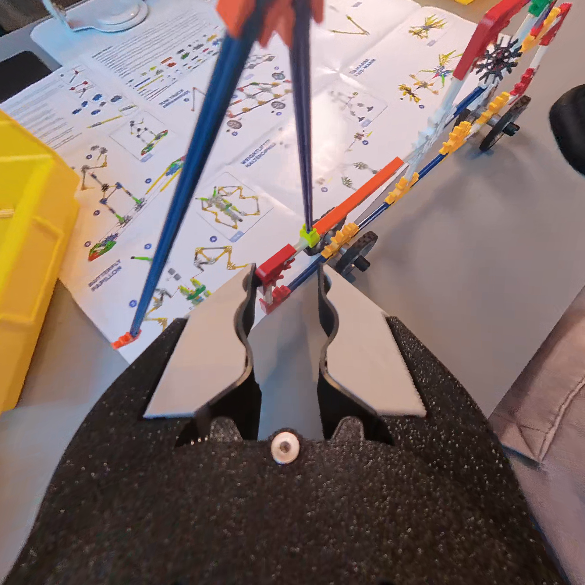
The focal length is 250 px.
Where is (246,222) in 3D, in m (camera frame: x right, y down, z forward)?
(-0.044, -0.066, 0.233)

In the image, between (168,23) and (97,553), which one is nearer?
(97,553)

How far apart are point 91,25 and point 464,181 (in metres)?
0.543

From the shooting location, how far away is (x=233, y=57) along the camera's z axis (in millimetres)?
56

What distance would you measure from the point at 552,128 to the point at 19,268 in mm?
493

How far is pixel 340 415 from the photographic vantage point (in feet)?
0.238

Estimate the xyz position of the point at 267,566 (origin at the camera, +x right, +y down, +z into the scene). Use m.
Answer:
(-0.004, 0.042, 0.038)

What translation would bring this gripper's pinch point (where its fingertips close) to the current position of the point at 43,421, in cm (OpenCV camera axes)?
(-18.2, 10.8, 2.6)

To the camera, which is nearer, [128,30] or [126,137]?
[126,137]

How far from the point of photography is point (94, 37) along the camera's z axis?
0.346 meters

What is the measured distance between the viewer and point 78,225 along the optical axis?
241 mm

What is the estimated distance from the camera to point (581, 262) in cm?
20.5

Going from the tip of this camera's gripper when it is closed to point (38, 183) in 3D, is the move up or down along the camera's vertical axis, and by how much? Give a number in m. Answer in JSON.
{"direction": "up", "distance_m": 0.071}

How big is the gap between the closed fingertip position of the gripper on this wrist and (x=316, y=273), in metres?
0.063

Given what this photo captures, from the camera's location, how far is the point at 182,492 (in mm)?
45

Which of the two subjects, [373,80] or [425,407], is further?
[373,80]

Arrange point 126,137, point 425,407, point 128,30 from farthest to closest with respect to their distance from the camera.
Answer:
point 128,30 > point 126,137 > point 425,407

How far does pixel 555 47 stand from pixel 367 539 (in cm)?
53.1

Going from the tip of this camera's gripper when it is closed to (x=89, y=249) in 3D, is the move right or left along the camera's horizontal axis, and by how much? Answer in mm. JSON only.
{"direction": "left", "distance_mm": 190}

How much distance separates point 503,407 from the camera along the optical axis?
0.175 metres

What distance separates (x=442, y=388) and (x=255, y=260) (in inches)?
6.95

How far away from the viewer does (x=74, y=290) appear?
0.703 feet

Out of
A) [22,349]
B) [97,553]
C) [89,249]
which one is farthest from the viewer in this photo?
[89,249]

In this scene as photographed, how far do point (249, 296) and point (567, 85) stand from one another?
441mm

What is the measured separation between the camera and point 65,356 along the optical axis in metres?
0.195

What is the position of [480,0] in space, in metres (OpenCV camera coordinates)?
(0.263, -0.409, 0.344)

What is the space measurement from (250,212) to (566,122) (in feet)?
1.068
